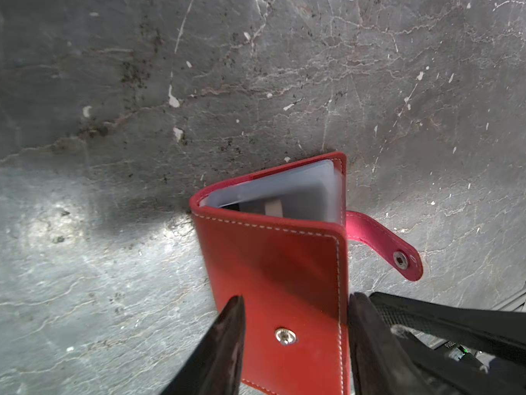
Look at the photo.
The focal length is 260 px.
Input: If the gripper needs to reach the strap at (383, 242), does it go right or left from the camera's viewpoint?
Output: right
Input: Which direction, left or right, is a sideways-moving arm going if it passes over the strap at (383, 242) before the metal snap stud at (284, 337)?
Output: left
